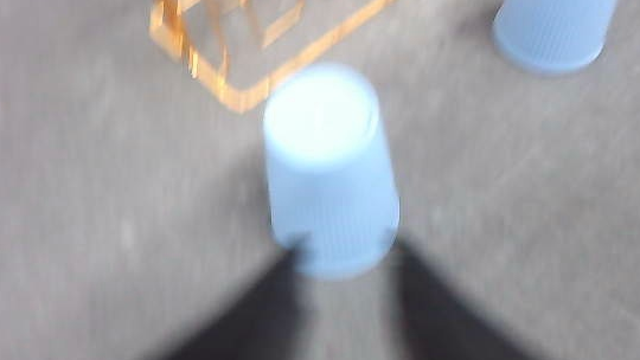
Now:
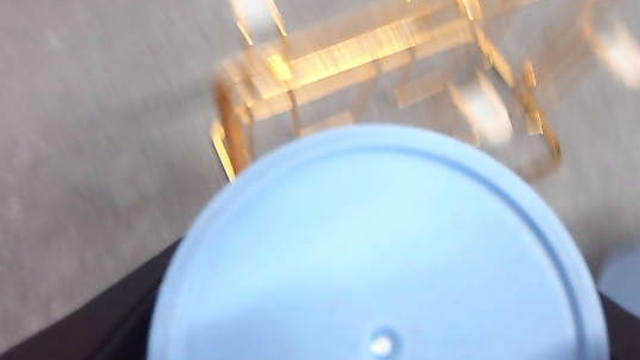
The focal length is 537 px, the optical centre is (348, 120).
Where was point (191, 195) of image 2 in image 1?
[143, 66]
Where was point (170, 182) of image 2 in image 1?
[122, 63]
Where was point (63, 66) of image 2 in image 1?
[14, 16]
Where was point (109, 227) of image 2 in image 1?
[80, 105]
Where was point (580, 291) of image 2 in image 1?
moved
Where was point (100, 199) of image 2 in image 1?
[67, 90]
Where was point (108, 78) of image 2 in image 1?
[52, 13]
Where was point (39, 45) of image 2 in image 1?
out of view
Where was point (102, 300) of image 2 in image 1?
on the gripper
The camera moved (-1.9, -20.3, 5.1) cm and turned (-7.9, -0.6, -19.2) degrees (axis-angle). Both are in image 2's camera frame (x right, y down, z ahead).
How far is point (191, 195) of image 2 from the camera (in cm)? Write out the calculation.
In image 1: (143, 66)
Lens distortion: small
Corrected for the turn = (143, 66) rotated by (7.9, 0.6, 19.2) degrees = (185, -75)
Disparity in y = -75 - 195 = -270 px
Pixels from centre = -75 - 120 = -195 px
Depth = (focal length * move down - pixels from centre * move ahead) / disparity = (537 * (-20.3) - (-195) * 5.1) / (-270) = (-10901.1 - (-994.5)) / (-270) = -9906.6 / (-270) = 36.7 cm
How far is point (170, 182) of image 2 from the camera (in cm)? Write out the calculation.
In image 1: (122, 63)
Lens distortion: small
Corrected for the turn = (122, 63) rotated by (7.9, 0.6, 19.2) degrees = (166, -85)
Disparity in y = -85 - 182 = -267 px
Pixels from centre = -85 - 120 = -205 px
Depth = (focal length * move down - pixels from centre * move ahead) / disparity = (537 * (-20.3) - (-205) * 5.1) / (-267) = (-10901.1 - (-1045.5)) / (-267) = -9855.6 / (-267) = 36.9 cm
